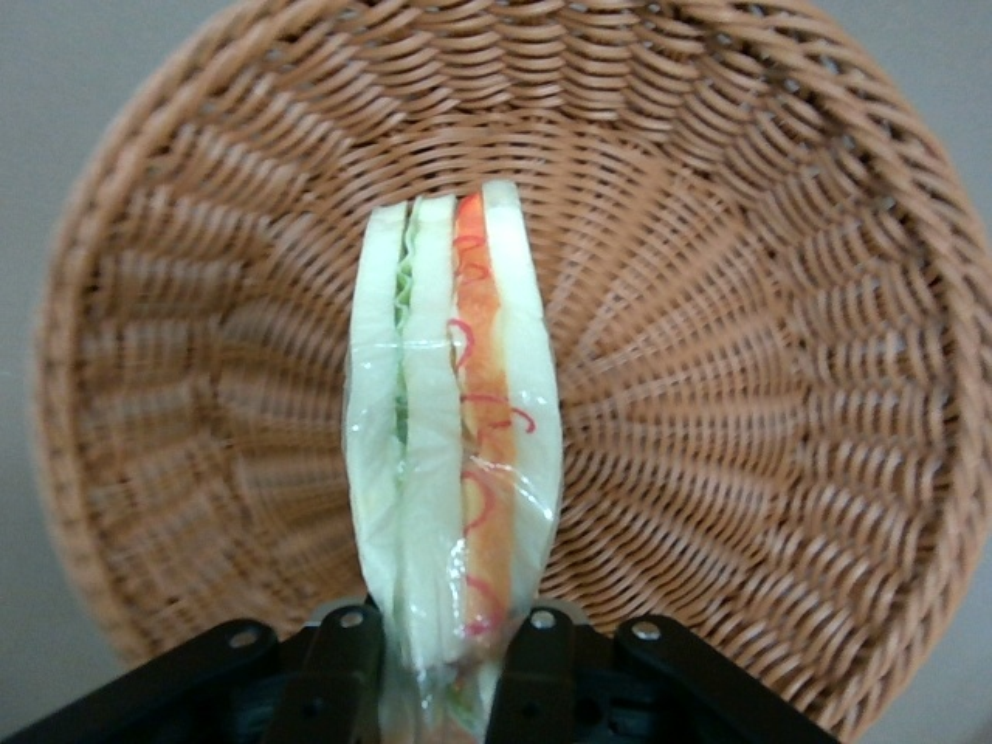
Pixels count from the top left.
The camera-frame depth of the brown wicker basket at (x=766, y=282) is 214 millimeters.
